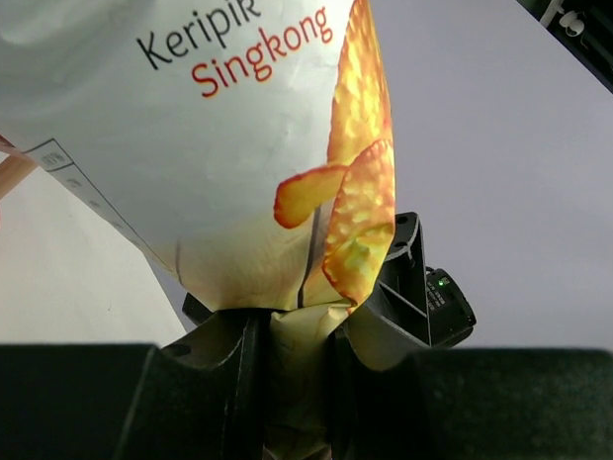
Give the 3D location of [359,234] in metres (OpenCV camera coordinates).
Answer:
(0.012, 0.001, 0.090)

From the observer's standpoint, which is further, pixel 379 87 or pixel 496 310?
pixel 496 310

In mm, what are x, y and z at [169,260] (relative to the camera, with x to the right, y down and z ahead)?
(-32, 7, 90)

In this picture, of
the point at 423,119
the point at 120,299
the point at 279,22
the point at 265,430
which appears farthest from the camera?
the point at 423,119

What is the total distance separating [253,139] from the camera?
75 millimetres

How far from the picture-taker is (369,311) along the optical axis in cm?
10.3

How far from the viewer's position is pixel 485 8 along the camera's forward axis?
0.868m

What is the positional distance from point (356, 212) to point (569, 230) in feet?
2.832

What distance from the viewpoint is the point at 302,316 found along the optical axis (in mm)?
90

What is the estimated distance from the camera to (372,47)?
8.4 cm

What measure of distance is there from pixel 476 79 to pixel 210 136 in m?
0.918

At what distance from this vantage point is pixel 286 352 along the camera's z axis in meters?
0.091

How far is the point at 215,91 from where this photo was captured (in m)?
0.070

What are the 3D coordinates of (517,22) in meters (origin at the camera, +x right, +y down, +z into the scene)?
(0.471, -0.463, 0.855)

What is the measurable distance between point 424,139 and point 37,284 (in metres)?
0.752

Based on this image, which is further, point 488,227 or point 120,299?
point 488,227

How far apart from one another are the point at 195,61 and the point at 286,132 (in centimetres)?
2.1

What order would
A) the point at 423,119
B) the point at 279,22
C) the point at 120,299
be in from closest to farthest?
the point at 279,22, the point at 120,299, the point at 423,119

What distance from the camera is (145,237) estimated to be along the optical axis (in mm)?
86

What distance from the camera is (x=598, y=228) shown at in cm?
77.0

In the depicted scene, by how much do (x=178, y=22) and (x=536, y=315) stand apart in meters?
0.872

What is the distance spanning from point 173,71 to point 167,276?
86.2cm
